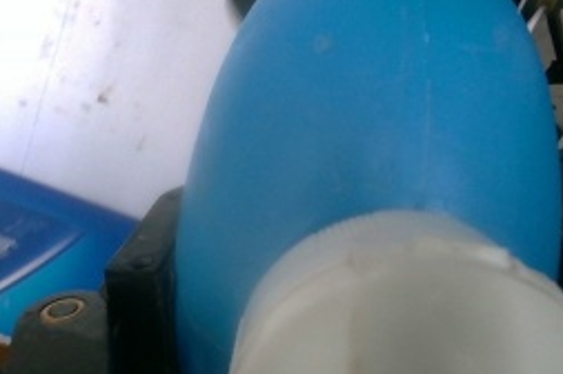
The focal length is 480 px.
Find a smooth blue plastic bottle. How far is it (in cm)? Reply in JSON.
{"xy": [381, 112], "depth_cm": 7.6}
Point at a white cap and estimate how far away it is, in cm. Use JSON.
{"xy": [417, 346], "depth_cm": 5.6}
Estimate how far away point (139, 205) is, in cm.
37.2
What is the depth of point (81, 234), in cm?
32.0
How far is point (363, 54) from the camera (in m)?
0.080
